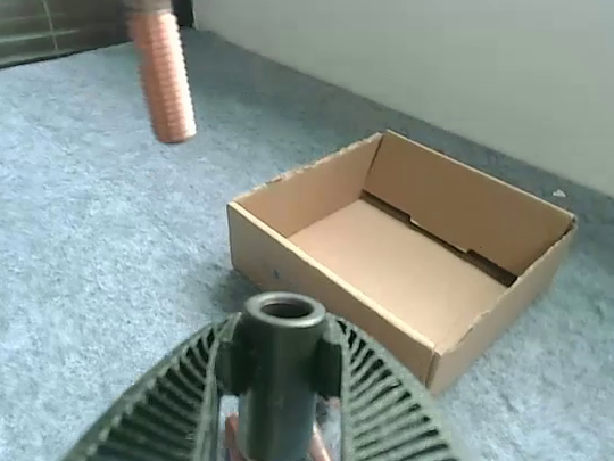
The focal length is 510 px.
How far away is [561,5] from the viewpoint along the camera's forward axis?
1.306ft

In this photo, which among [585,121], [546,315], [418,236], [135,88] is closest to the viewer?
[546,315]

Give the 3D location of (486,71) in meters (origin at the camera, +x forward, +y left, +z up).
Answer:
(0.463, -0.162, 0.144)

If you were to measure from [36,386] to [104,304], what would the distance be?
0.196 feet

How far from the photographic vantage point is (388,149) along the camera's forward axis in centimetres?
38.6

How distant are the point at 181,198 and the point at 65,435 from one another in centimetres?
19.9

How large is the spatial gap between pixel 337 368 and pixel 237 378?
0.071 ft

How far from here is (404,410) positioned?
3.63 inches

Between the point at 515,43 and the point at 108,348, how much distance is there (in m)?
0.393

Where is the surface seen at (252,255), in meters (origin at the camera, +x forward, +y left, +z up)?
(0.309, 0.033, -0.015)

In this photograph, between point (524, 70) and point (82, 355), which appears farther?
point (524, 70)

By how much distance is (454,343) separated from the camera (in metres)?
0.231

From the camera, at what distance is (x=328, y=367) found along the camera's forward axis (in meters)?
0.113

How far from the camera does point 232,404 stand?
0.850 feet

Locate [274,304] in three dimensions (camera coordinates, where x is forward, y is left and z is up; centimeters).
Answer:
(12.2, 0.8, -1.8)

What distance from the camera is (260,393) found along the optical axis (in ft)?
0.374

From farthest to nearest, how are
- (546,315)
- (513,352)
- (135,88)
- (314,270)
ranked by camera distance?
(135,88)
(546,315)
(513,352)
(314,270)

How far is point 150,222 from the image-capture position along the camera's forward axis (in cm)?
37.4

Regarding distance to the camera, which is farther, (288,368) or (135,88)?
(135,88)

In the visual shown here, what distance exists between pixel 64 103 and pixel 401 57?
0.345 m

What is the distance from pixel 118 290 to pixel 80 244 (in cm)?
5.8

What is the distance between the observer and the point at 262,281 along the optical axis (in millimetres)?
315

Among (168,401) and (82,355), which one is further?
(82,355)
